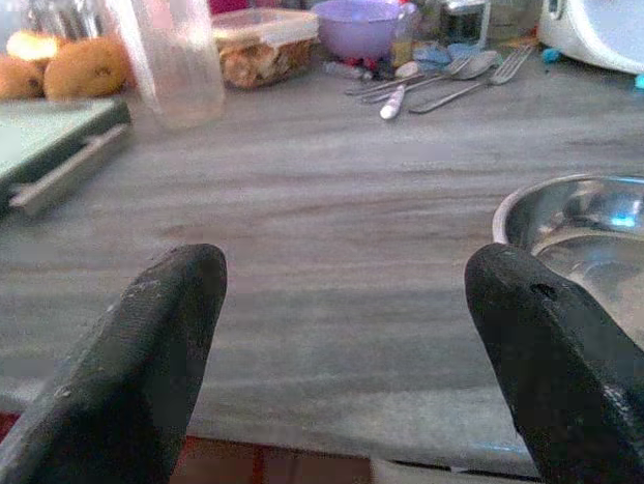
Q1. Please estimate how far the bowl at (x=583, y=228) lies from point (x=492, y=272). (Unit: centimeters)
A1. Estimated: 16.6 cm.

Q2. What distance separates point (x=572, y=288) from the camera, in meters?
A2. Maybe 0.071 m.

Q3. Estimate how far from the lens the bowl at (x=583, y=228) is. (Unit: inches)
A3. Looks like 8.6 in.

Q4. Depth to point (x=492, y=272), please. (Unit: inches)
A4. It's roughly 3.4 in from the lens.

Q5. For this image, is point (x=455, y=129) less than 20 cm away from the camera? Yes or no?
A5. No.

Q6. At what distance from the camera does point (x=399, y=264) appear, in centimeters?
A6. About 21.0 cm.

